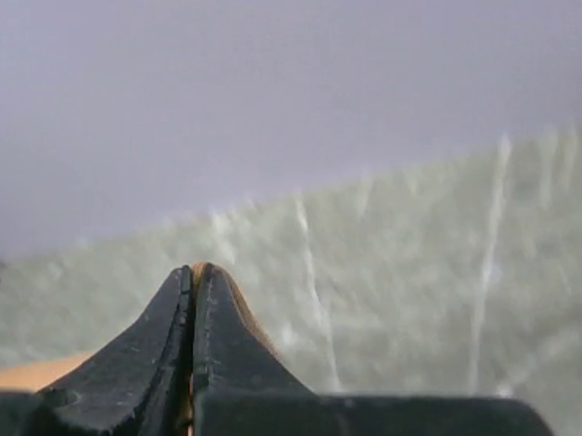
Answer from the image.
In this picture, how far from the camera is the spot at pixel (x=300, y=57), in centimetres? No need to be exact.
approximately 60 cm

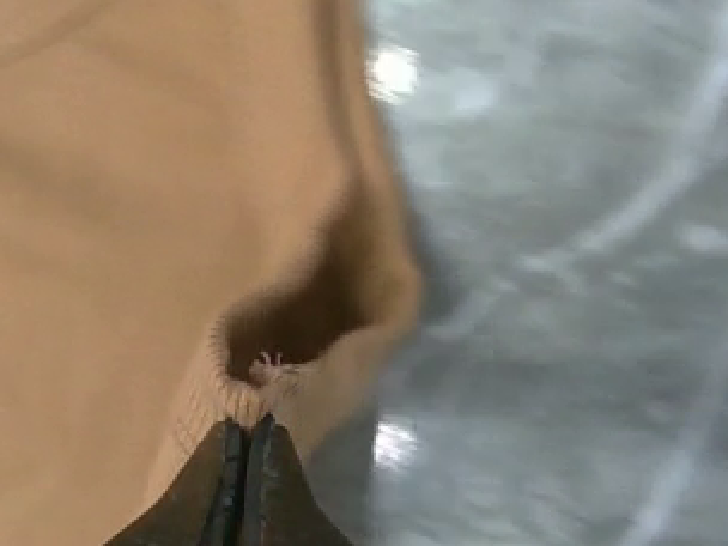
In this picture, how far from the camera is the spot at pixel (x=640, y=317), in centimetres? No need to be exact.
approximately 18 cm

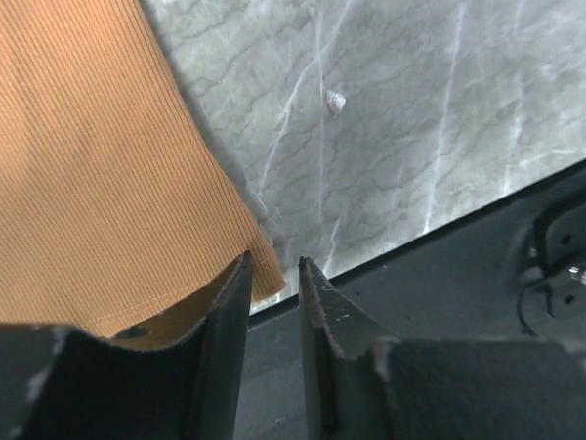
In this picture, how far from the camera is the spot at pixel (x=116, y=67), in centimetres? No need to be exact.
approximately 12 cm

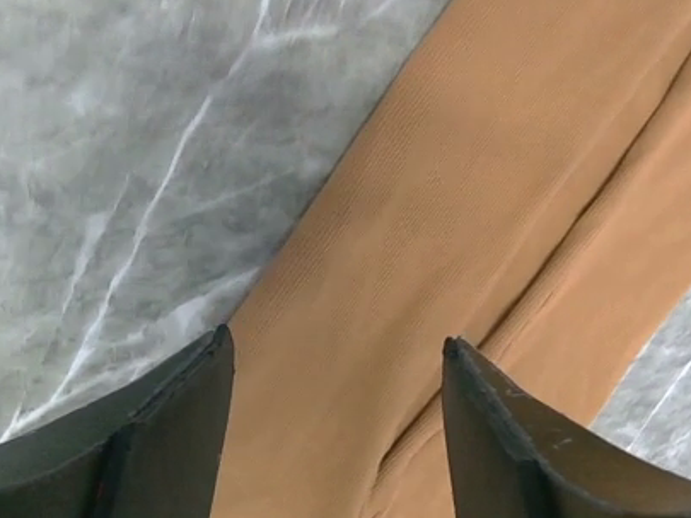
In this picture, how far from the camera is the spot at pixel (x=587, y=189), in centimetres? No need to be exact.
approximately 28 cm

